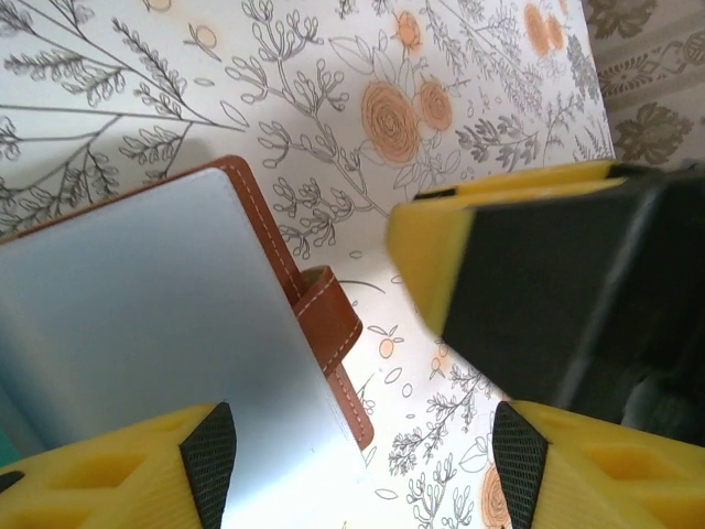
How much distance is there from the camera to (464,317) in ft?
0.35

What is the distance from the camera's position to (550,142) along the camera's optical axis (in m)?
0.33

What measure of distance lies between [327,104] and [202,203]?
90mm

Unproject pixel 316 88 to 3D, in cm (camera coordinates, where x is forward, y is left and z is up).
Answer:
(17.0, 1.6, 7.0)

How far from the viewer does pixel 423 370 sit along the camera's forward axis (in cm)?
19.6

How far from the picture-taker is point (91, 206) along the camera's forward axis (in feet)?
0.31

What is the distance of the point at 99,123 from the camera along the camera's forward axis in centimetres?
11.5

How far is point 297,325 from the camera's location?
0.12 m

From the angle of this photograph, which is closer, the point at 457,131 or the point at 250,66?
the point at 250,66

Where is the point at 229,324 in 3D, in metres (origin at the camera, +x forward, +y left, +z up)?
(0.106, 0.031, -0.015)

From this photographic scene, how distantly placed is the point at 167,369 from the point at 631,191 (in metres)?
0.10

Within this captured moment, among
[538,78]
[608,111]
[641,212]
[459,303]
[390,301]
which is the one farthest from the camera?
[608,111]

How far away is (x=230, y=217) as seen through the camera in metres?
0.11

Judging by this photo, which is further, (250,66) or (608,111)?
(608,111)

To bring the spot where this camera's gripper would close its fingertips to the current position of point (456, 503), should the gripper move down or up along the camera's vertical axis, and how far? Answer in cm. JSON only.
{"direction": "down", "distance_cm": 7.9}

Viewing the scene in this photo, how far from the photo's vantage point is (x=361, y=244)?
178 mm

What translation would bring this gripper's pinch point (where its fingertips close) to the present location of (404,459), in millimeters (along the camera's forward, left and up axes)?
(88, -19, -48)

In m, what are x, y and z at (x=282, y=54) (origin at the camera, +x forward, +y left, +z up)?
(0.160, 0.028, 0.079)

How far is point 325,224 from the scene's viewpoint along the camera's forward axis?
16.6cm

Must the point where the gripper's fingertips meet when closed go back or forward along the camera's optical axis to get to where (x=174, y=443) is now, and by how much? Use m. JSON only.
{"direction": "back", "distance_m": 0.021}

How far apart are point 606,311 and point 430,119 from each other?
0.16 metres

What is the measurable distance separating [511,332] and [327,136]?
0.357 ft

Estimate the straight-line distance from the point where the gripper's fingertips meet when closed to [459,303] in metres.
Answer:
0.04

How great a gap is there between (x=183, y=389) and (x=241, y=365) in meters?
0.01

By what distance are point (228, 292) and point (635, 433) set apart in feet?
0.29

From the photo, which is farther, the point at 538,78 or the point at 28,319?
the point at 538,78

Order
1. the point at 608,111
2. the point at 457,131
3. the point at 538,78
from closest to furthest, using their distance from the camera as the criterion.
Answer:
the point at 457,131, the point at 538,78, the point at 608,111
